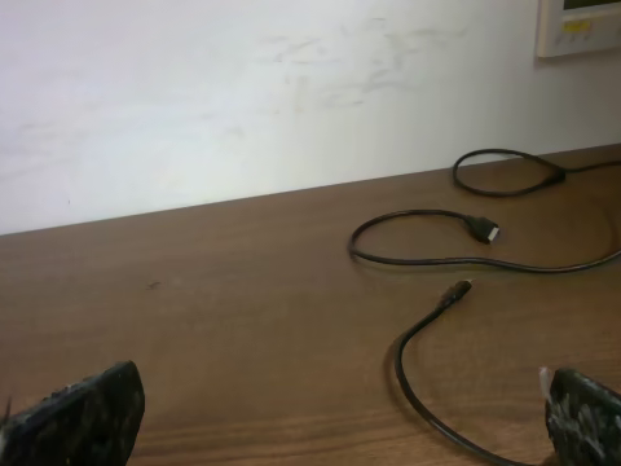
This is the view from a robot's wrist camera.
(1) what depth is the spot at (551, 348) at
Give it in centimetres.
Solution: I'd estimate 29.6 cm.
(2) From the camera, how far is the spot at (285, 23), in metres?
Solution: It's roughly 0.527 m from the lens.
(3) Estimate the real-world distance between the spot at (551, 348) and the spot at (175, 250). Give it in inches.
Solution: I get 16.6 in.
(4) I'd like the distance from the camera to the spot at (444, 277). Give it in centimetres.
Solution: Depth: 39.2 cm.
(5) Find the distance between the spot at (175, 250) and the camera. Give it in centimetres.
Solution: It's roughly 53.1 cm from the lens.
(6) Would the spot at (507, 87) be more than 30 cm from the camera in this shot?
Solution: Yes.
